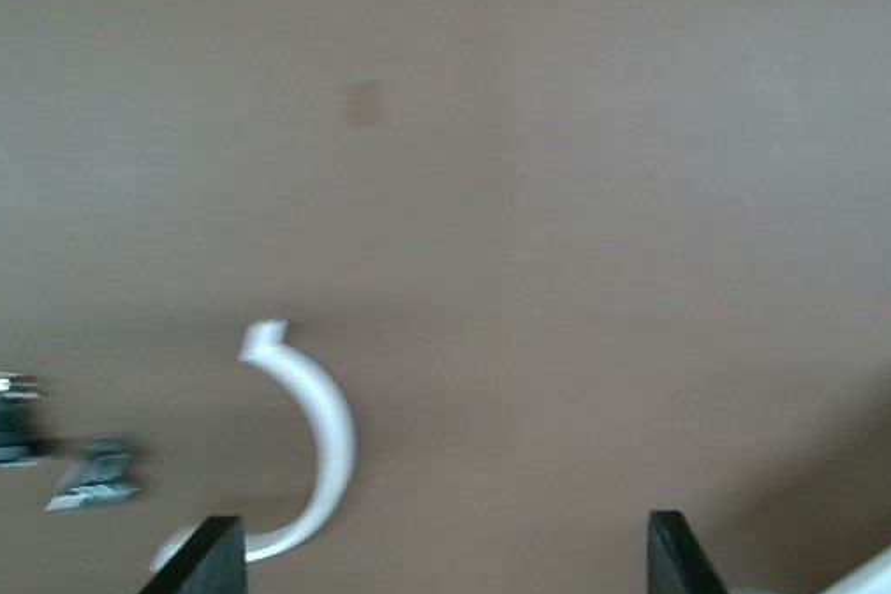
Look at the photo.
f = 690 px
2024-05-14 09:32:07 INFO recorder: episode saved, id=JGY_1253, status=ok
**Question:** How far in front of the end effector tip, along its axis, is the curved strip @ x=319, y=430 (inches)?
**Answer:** 12.9

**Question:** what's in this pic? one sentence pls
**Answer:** A blurry wrist-camera view of a plain brownish surface with a white curved strip, a couple of dark shiny items at the left edge, and two dark gripper fingers at the bottom.

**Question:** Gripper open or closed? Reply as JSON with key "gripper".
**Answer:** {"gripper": "open"}

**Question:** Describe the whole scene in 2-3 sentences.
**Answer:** The camera looks at a mostly bare, brownish-grey surface, and the image is a bit blurred. A white curved piece lies left of center, with two small dark, shiny items near the left edge and a faint tan patch near the top. Dark gripper fingertips poke in from the bottom, and there's a shadow and part of something white in the lower right corner.

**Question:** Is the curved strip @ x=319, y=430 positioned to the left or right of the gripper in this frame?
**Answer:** left

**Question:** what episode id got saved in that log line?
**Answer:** The saved episode id is JGY_1253.

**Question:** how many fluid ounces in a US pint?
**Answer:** 16 US fluid ounces

